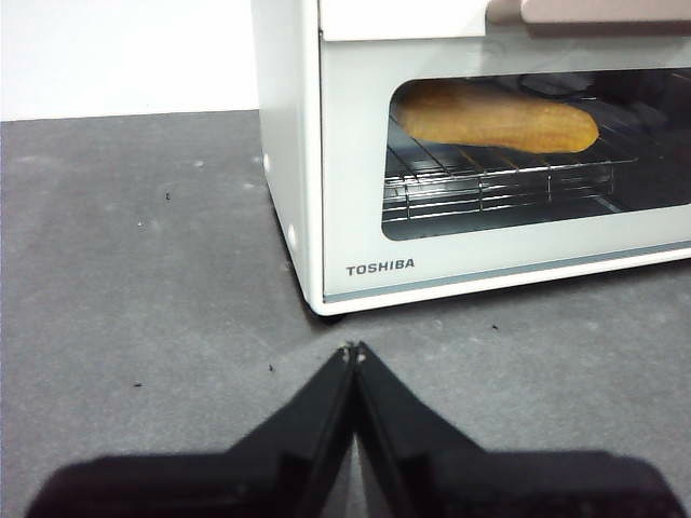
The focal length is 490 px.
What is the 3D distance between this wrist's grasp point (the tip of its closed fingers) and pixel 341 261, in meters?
0.150

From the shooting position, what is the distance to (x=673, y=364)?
11.59 inches

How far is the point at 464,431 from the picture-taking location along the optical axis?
9.90 inches

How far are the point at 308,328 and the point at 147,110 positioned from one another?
0.496 m

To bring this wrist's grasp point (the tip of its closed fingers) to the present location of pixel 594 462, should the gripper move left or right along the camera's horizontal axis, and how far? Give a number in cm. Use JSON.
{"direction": "right", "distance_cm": 2.6}

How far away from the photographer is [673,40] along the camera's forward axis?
9.62 inches

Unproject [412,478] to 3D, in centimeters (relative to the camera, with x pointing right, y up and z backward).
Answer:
(0.7, -2.7, -6.1)

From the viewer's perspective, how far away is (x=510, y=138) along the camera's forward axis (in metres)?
0.270

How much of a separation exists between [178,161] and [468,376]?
0.404 meters

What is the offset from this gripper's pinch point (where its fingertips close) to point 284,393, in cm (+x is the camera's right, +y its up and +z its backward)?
(-3.9, -4.4, -14.7)

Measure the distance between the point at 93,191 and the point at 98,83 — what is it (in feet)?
0.786

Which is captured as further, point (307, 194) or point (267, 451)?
point (307, 194)

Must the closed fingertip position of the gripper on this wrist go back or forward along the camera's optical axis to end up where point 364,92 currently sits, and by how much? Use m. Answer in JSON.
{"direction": "forward", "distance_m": 0.098}

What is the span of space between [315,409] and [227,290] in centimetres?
26.8

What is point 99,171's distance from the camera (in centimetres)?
51.3

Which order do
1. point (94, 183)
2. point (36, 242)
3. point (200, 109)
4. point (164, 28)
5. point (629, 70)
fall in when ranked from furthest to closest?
point (200, 109)
point (164, 28)
point (94, 183)
point (36, 242)
point (629, 70)

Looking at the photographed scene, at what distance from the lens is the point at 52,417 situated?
255mm

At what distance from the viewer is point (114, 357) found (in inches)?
11.43

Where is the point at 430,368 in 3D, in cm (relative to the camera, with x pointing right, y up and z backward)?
(4.5, -6.4, -28.8)

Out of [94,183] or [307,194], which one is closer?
[307,194]

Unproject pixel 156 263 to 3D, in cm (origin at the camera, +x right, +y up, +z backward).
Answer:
(-15.0, -0.3, -37.2)

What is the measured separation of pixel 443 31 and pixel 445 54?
0.036 feet

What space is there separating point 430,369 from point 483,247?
7.9cm

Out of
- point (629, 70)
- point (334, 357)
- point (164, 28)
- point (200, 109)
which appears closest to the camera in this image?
point (334, 357)

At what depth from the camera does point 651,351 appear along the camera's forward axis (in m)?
0.303

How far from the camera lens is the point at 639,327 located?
1.056ft

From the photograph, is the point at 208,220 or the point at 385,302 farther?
the point at 208,220
